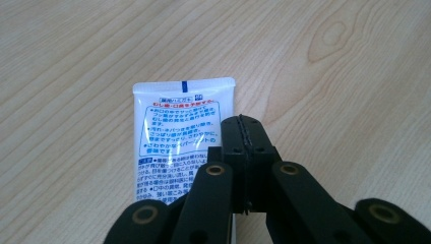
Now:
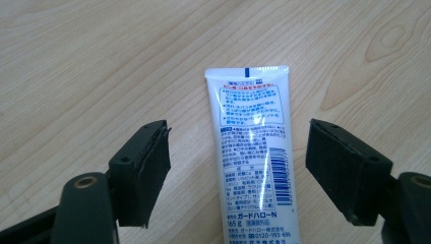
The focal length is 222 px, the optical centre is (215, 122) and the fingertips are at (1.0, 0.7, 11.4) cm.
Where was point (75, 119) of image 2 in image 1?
out of view
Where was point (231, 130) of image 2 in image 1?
[151, 162]
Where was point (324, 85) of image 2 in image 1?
[265, 94]
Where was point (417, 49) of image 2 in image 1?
[361, 45]
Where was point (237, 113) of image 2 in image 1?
[164, 138]
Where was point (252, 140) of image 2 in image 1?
[175, 176]
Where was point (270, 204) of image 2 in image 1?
out of view
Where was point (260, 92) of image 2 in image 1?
[198, 110]
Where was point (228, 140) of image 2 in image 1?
[145, 176]
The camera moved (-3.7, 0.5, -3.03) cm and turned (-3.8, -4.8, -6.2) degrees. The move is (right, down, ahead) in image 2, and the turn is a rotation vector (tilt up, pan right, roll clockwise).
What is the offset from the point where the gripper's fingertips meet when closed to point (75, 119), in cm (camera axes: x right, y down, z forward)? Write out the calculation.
Same point in image 1: out of view, so can't triangulate
Depth ≈ 16.6 cm
Right of the camera = (x - centre x) × depth / focal length = (75 - 215) × 16.6 / 222 = -10.5 cm
Down from the camera = (y - centre y) × depth / focal length = (119 - 122) × 16.6 / 222 = -0.2 cm
Offset = (right, down, depth) - fingertips = (-10.5, -0.2, 16.6) - (1.0, 0.7, 11.4) = (-11.5, -0.9, 5.2) cm
Is that point where the fingertips would close? no
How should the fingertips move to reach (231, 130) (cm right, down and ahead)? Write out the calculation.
Same point in image 1: (151, 162)
Lens distortion: small
With the camera's turn undone = (151, 162) rotated by (3.8, 4.8, 6.2) degrees = (168, 140)
Disparity in x = 168 - 231 = -63 px
Pixels from centre = 168 - 215 = -47 px
Depth = (focal length × move right - pixels from centre × move ahead) / disparity = (222 × (-3.7) - (-47) × (-3.03)) / (-63) = (-821.4 - 142.41) / (-63) = -963.81 / (-63) = 15.3 cm
Right of the camera = (x - centre x) × depth / focal length = (231 - 215) × 15.3 / 222 = 1.1 cm
Down from the camera = (y - centre y) × depth / focal length = (130 - 122) × 15.3 / 222 = 0.6 cm
Offset = (right, down, depth) - fingertips = (1.1, 0.6, 15.3) - (1.0, 0.7, 11.4) = (0.1, -0.1, 3.9) cm
Is that point where the fingertips would close? no
